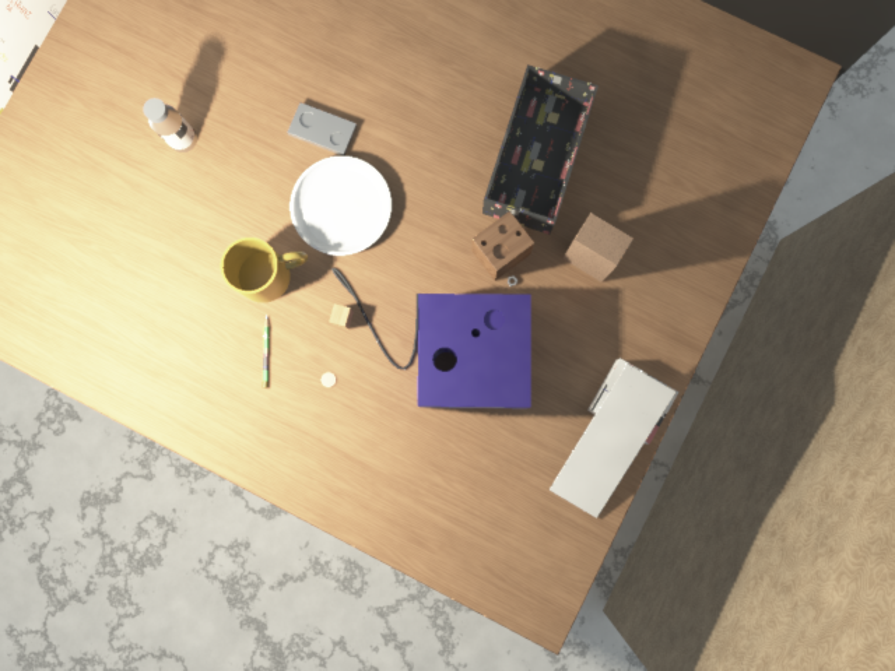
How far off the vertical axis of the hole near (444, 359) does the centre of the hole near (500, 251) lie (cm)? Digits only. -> 16.5
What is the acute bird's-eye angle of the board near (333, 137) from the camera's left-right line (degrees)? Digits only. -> 22
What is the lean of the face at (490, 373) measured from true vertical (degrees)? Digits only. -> 90
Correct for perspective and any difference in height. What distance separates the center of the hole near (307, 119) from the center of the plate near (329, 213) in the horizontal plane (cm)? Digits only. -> 14.1
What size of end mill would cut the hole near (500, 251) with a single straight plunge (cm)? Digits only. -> 2.2
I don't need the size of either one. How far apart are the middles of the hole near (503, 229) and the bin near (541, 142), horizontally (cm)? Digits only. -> 13.5
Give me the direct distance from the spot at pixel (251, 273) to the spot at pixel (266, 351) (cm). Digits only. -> 11.8
